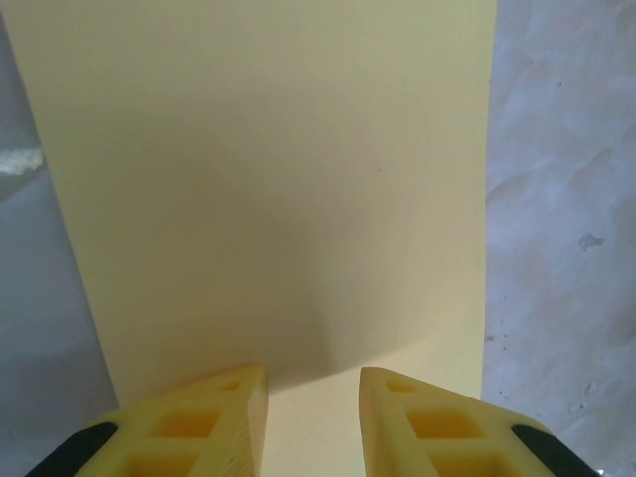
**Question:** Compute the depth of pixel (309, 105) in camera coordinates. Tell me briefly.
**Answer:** Estimated at 7.9 centimeters.

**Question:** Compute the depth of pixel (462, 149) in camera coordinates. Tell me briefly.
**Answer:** Estimated at 9.9 centimeters.

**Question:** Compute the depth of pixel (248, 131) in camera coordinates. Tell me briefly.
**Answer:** Estimated at 7.6 centimeters.

